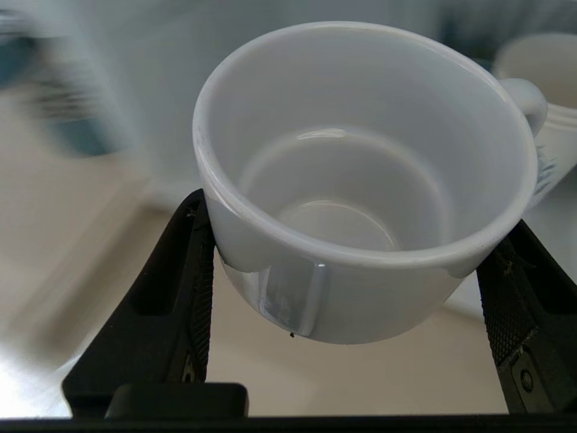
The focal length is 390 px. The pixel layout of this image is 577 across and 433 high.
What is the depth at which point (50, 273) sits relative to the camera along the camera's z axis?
35.6 cm

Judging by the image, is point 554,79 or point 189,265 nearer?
point 189,265

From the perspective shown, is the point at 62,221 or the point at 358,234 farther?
the point at 62,221

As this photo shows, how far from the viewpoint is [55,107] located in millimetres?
426

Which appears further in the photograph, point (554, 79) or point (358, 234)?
point (554, 79)

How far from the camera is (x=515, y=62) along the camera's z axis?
0.224 metres

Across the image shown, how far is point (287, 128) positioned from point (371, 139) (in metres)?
0.028

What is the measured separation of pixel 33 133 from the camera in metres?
0.483

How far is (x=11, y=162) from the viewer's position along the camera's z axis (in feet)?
1.490

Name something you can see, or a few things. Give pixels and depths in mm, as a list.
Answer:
- paper cup (572,108): 196 mm

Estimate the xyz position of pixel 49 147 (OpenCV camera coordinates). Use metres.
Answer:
(-0.276, -0.079, 0.462)

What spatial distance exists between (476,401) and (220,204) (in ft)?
0.860

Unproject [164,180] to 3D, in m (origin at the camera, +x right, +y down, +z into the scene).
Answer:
(-0.101, -0.029, 0.321)

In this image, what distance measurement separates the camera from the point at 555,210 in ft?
0.874

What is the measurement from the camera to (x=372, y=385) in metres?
0.272

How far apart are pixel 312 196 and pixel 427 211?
0.039 metres

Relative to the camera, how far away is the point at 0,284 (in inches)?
14.00

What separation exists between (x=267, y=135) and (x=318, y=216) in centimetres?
3.3
